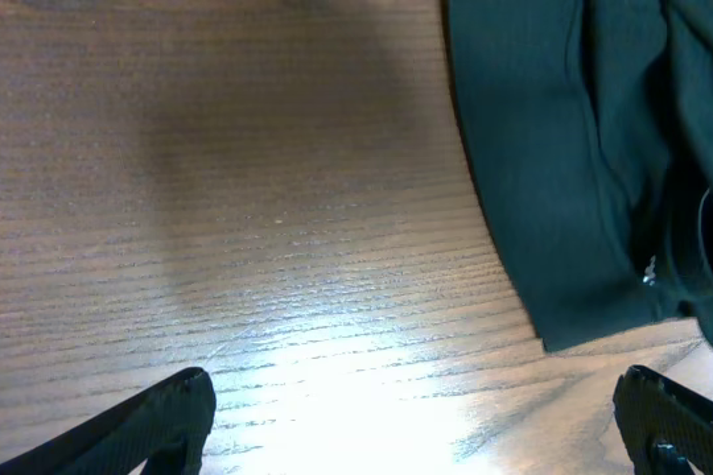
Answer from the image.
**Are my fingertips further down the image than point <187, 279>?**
Yes.

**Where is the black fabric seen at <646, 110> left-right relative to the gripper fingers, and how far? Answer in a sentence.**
The TCP must translate sideways to align with the black fabric seen at <646, 110>, by 11.5 cm right.

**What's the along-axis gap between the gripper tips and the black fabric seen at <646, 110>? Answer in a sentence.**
To be level with the black fabric seen at <646, 110>, the gripper must still advance 14.8 cm.

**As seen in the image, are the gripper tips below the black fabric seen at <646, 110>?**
Yes.

